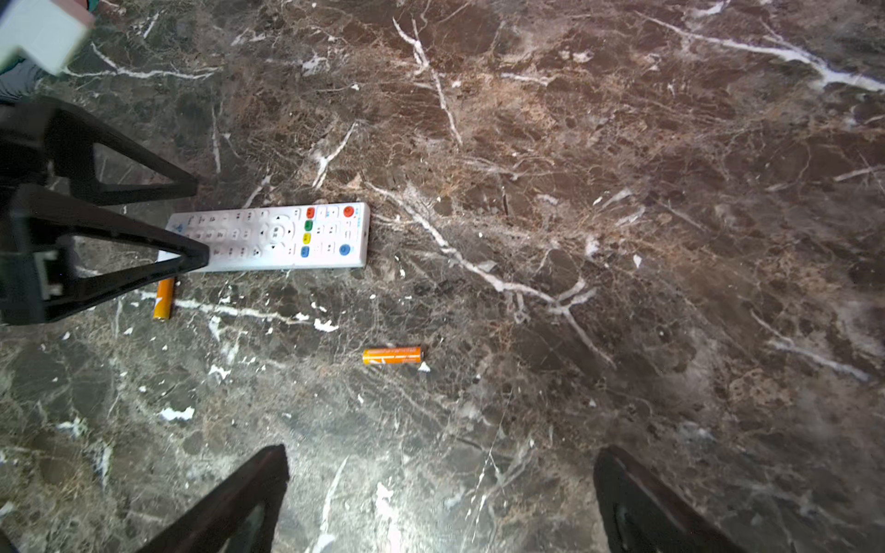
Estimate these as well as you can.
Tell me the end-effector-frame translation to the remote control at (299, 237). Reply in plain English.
Relative to the gripper's fingertips, the remote control is positioned 4.2 in left, 0.3 in up and 7.0 in forward.
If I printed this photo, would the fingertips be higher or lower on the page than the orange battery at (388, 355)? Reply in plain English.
In the photo, the fingertips appear lower than the orange battery at (388, 355).
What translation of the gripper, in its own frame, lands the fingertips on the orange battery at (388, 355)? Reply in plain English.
Using the gripper's own axes, the move from the fingertips to the orange battery at (388, 355) is 1.3 in left, 2.1 in down and 4.5 in forward.
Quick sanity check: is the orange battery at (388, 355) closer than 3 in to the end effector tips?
no
